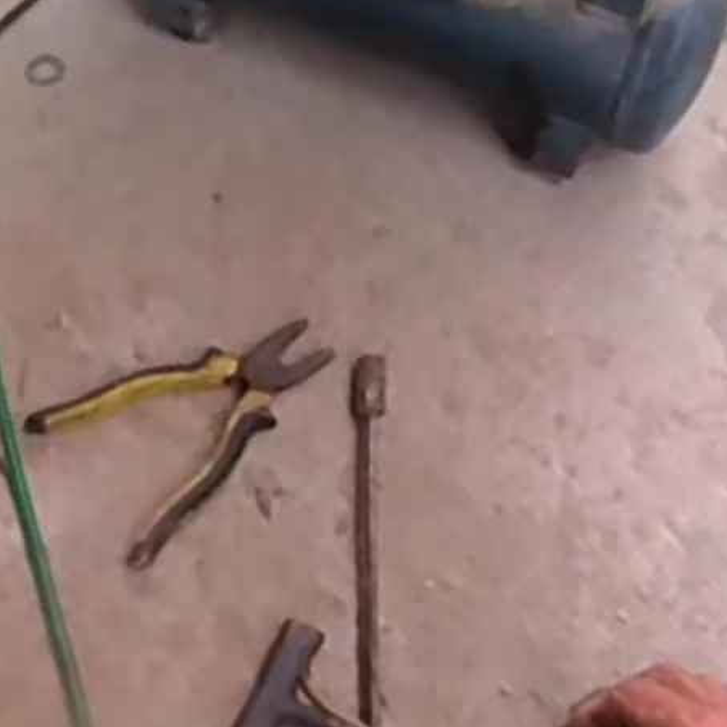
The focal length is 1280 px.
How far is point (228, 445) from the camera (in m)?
0.816
